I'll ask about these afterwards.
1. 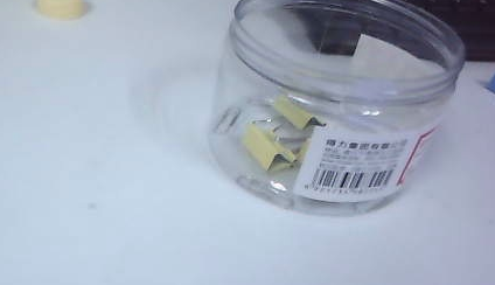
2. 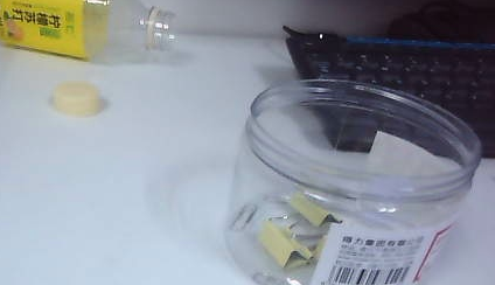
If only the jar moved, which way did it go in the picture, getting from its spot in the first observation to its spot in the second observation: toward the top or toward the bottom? Toward the bottom
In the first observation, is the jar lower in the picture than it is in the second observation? No
